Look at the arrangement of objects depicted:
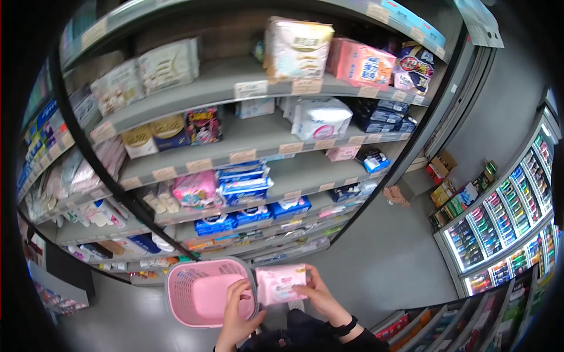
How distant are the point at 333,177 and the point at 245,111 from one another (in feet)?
1.191

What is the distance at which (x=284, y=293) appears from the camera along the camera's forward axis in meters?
0.329

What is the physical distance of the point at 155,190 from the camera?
1.373 feet

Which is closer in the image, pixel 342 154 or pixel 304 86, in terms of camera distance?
pixel 304 86

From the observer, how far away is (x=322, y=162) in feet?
2.206

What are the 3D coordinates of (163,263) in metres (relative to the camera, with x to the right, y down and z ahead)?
(-0.700, 0.432, 0.729)

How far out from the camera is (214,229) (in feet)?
1.931

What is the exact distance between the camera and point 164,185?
1.391 ft

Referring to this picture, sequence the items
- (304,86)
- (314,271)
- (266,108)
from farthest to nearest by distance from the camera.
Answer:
1. (266,108)
2. (314,271)
3. (304,86)

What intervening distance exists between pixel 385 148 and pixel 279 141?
506 millimetres

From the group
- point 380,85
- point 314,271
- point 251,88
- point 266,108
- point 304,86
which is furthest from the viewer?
point 266,108

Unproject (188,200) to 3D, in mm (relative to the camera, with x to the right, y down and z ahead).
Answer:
(-276, 43, 426)

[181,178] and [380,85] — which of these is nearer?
[380,85]

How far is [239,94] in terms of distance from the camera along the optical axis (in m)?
0.255

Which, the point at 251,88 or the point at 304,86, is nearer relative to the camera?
the point at 251,88

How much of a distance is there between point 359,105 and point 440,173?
2100 millimetres

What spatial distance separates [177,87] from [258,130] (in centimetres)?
22.8

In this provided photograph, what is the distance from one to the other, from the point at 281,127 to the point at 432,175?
7.929 ft

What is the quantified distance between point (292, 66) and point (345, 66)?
0.134 metres

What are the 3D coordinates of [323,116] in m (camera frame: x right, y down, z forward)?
(0.065, -0.141, 0.354)

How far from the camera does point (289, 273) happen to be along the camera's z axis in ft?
1.156

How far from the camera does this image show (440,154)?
6.171 feet

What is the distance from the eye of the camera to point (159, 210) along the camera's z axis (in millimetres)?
441
